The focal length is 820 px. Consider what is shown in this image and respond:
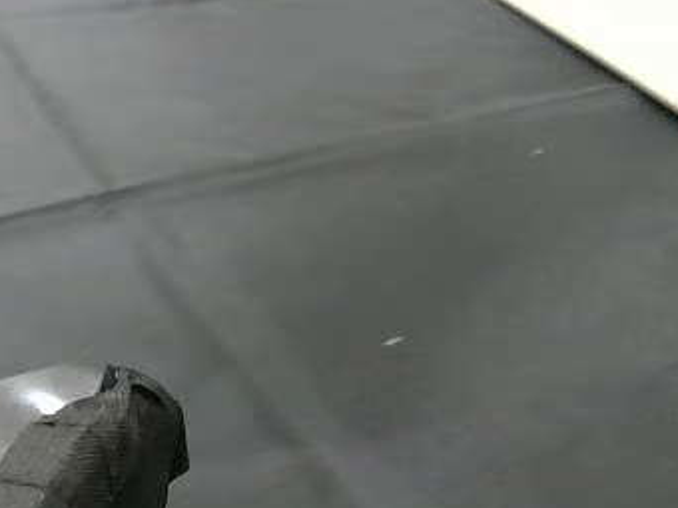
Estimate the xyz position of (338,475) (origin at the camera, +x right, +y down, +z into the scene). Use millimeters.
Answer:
(0, 47, 169)

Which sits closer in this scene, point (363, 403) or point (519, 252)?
point (363, 403)

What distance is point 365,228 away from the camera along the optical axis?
0.26 m

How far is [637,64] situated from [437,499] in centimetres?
26.0

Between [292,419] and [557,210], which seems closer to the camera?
[292,419]

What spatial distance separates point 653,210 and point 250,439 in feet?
0.54

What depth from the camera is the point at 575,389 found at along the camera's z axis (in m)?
0.19

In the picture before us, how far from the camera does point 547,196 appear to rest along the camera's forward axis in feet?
0.91

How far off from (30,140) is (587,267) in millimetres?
202

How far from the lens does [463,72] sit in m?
0.37

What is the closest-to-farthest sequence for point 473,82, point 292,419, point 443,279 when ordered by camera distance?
point 292,419
point 443,279
point 473,82

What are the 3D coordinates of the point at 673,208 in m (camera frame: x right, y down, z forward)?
(0.113, -0.015, 0.272)

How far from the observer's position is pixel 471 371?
199 millimetres

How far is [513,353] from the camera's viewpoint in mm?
205

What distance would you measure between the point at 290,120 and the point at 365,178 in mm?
55

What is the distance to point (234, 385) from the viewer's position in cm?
19.2

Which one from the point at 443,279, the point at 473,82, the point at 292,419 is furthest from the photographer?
the point at 473,82

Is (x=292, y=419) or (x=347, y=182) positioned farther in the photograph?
(x=347, y=182)

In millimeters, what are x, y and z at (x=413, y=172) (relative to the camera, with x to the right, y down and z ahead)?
(27, -29, 291)

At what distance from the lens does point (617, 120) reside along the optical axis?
332 millimetres

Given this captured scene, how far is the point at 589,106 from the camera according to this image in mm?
344

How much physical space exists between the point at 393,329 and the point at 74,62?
0.23m

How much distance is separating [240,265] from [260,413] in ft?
0.21
